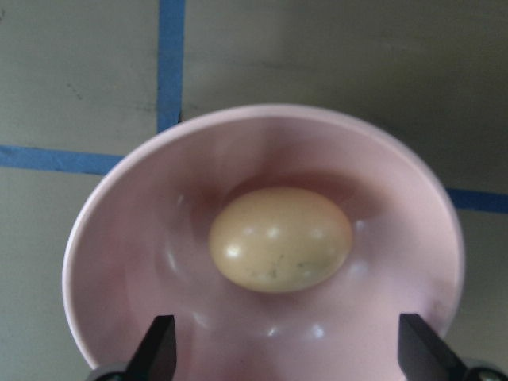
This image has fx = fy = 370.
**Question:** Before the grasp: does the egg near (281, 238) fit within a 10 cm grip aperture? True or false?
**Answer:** True

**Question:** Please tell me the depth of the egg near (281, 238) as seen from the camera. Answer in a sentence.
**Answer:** It's roughly 13.9 cm from the lens.

